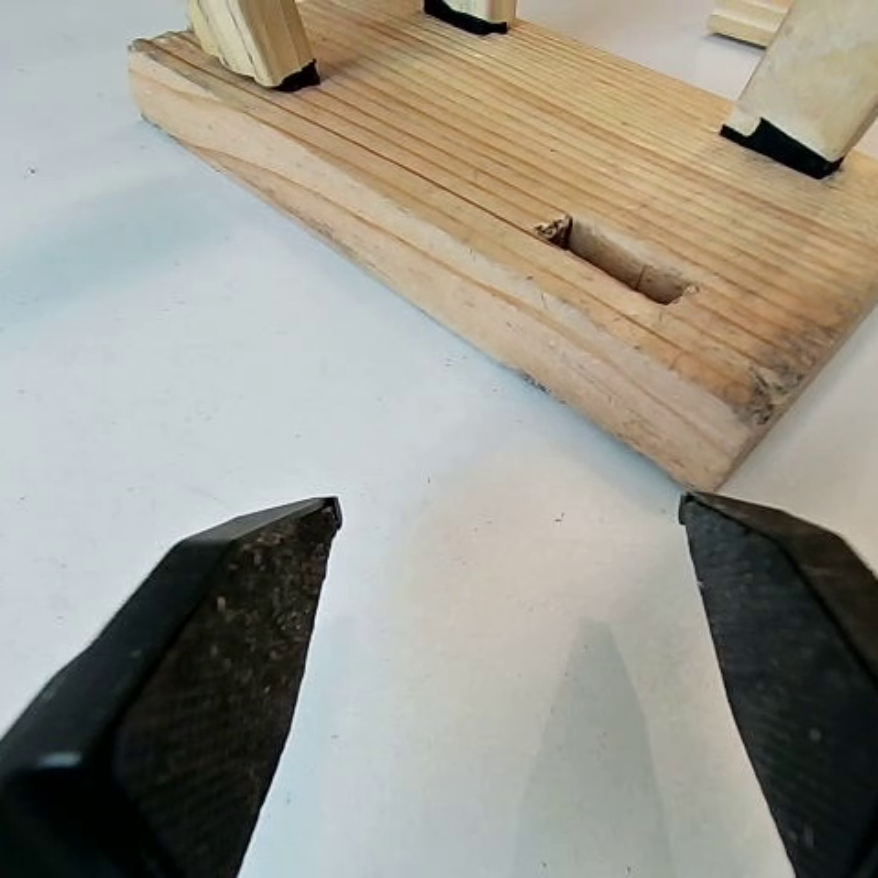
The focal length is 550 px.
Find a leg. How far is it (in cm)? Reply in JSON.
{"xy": [255, 37], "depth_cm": 16.4}
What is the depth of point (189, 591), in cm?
6.2
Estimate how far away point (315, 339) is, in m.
0.161
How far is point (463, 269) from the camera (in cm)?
14.5
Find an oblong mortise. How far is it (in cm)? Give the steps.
Location: (606, 247)
Endpoints: (556, 220), (684, 293)
Apparent size = √((684 - 556)² + (293 - 220)²) = 147 px
Physical size ≈ 4.0 cm
Distance from the camera = focal length · physical size / apparent size = 550 · 4.0 / 147 = 15.0 cm
